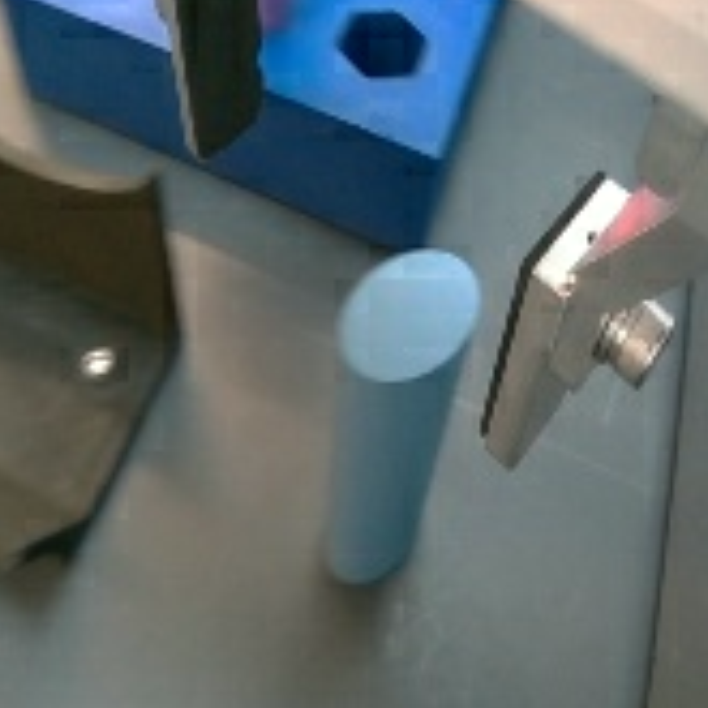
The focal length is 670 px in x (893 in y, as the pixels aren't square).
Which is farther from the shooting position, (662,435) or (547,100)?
(547,100)

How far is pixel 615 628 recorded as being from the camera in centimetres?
25.1

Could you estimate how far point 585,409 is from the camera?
294 mm

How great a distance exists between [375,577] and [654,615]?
0.107 metres

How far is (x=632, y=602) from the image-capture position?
0.257 metres

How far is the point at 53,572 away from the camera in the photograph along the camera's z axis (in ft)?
0.792

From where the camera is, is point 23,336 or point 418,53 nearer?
point 23,336

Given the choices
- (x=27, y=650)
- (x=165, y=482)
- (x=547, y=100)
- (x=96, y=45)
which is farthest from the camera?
(x=547, y=100)

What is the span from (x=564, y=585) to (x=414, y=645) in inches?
2.44

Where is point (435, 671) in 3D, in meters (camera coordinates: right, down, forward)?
(0.029, 0.085, 0.238)

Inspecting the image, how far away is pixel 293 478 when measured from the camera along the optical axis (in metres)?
0.268

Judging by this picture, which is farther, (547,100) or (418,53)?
(547,100)

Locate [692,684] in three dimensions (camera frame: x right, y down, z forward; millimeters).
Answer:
(114, 83, 226)

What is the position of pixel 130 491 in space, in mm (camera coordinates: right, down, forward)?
(-88, 41, 259)

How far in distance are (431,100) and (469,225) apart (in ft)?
0.188

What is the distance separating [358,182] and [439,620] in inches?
5.88

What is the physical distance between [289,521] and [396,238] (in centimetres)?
11.7

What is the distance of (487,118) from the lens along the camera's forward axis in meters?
0.377

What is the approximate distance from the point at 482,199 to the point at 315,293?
0.325 feet

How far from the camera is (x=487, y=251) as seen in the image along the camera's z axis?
1.089 feet

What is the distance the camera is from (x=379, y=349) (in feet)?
0.573

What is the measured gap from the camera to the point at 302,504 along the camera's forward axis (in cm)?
26.3

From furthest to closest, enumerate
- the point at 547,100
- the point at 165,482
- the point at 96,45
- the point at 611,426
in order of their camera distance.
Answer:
1. the point at 547,100
2. the point at 96,45
3. the point at 611,426
4. the point at 165,482
